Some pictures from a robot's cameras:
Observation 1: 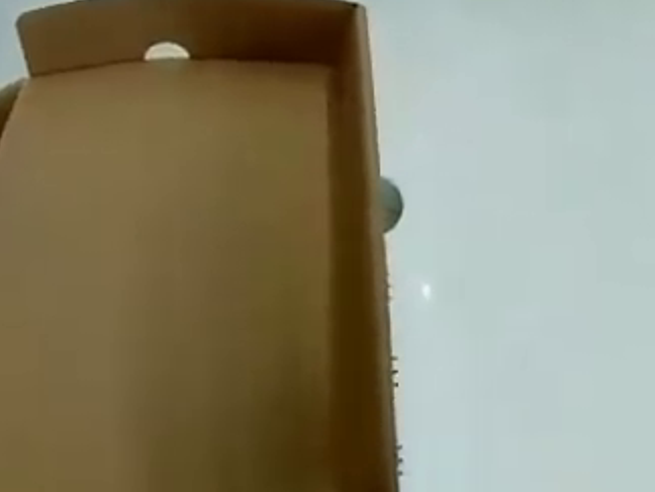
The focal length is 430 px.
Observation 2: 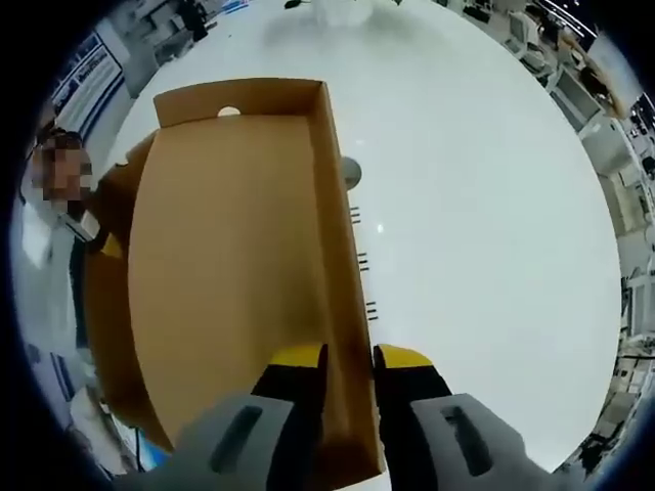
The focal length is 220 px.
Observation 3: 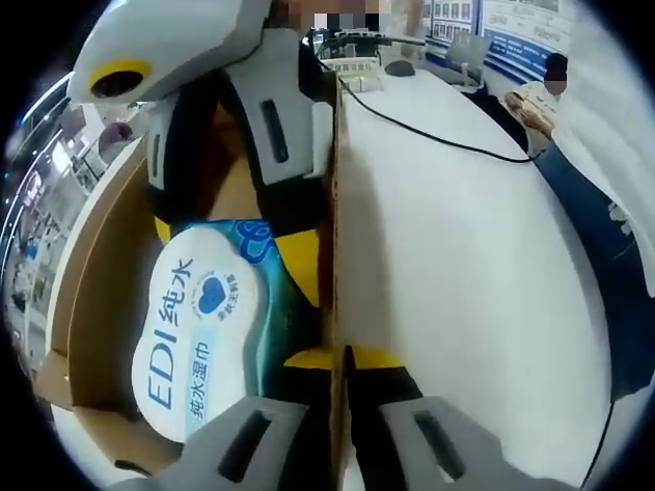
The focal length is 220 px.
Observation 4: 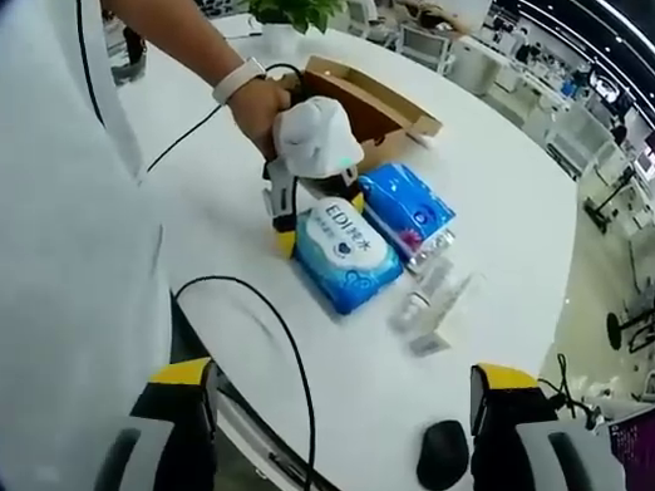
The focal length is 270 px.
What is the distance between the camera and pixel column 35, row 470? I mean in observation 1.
around 11.1 cm

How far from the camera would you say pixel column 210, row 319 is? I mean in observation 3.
around 7.2 cm

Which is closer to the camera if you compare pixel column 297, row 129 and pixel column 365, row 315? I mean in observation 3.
pixel column 297, row 129

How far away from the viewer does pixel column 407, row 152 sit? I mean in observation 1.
around 23.7 cm

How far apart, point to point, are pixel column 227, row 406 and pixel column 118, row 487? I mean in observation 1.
around 5.0 cm

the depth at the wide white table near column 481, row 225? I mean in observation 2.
around 18.4 cm

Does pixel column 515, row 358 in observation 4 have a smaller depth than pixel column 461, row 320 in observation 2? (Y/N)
N

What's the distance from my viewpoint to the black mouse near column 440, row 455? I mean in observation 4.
around 21.6 cm

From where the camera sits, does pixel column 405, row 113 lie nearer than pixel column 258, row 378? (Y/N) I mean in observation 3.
N

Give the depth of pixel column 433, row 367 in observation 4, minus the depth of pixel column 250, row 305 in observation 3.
22.4 cm

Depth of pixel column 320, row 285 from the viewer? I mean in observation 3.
around 10.2 cm

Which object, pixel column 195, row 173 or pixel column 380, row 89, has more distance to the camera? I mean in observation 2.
pixel column 380, row 89

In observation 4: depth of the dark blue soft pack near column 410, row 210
around 34.5 cm

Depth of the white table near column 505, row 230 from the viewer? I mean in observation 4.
around 44.7 cm

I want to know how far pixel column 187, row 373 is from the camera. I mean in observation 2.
around 10.0 cm

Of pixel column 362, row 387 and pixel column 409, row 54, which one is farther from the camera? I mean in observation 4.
pixel column 409, row 54

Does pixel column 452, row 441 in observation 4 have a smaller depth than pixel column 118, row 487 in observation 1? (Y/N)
N

